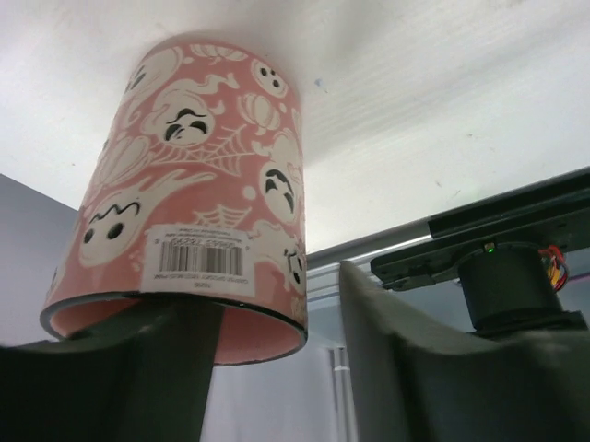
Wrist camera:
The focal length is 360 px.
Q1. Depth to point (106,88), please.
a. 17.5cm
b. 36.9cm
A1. a

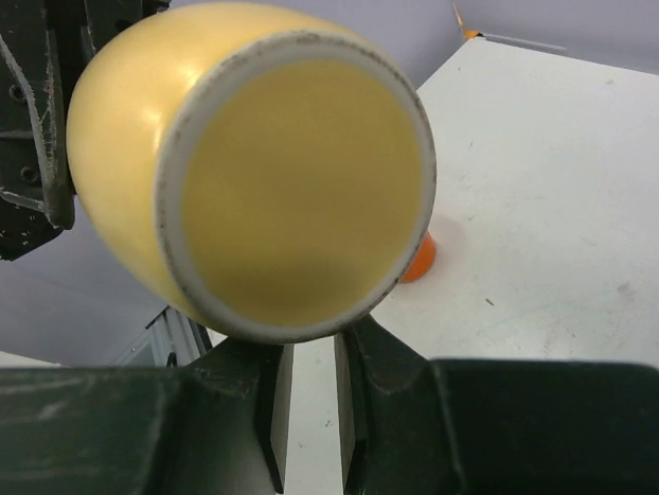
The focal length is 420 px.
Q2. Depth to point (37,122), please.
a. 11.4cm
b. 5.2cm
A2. a

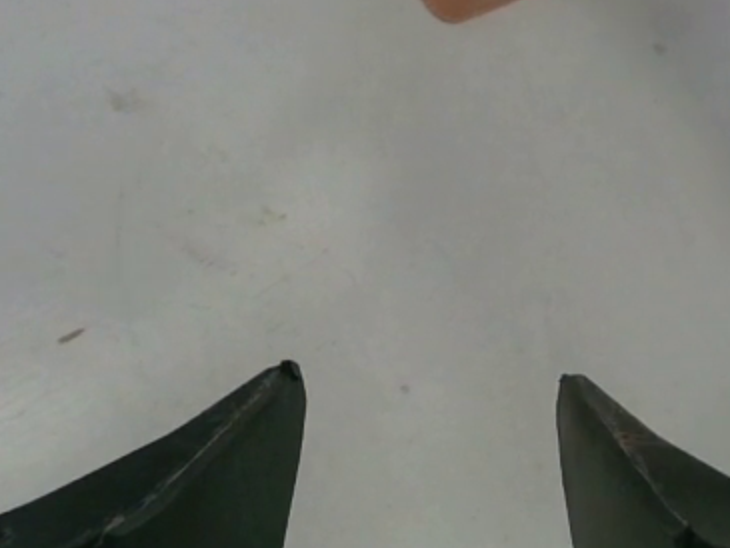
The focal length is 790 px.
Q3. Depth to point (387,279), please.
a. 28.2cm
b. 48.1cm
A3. b

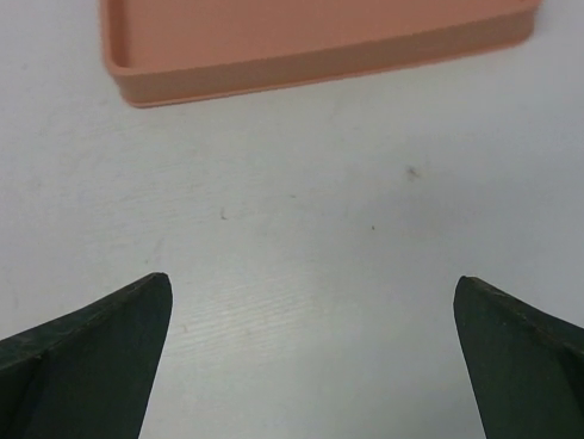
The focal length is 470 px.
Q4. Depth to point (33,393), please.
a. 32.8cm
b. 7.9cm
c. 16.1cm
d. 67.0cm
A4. b

